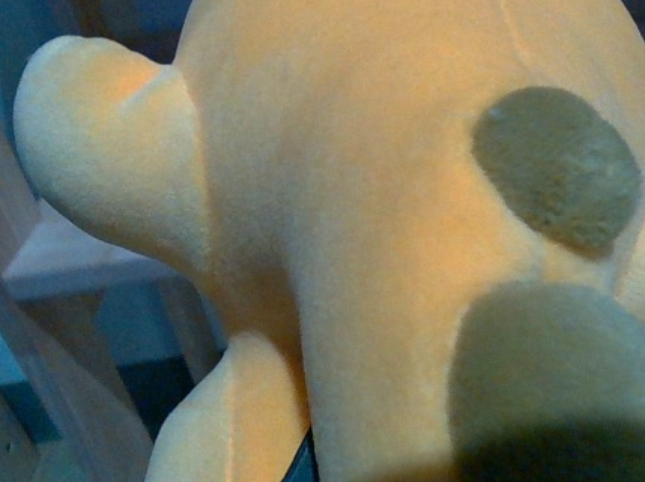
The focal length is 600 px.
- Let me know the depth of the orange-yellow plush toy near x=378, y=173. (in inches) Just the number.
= 2.7
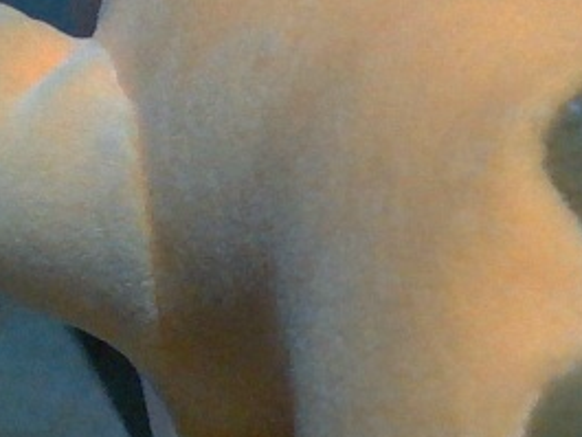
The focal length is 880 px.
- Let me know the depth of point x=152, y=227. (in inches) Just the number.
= 4.1
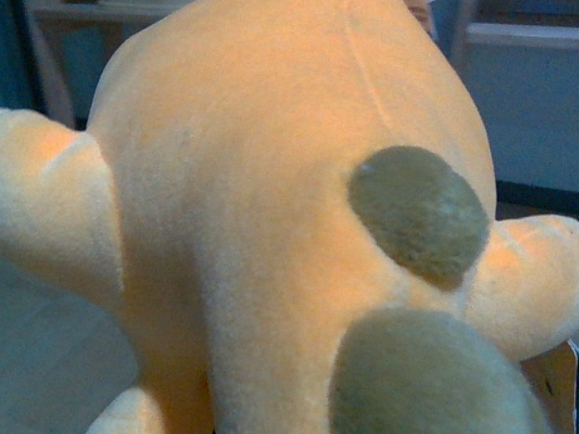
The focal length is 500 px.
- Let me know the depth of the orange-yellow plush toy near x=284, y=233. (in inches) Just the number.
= 2.5
